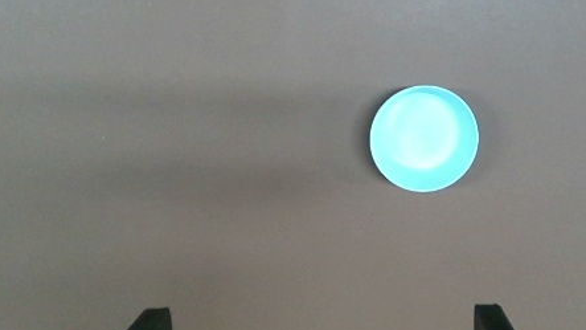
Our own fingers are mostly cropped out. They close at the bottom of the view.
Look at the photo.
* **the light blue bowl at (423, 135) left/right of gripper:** right
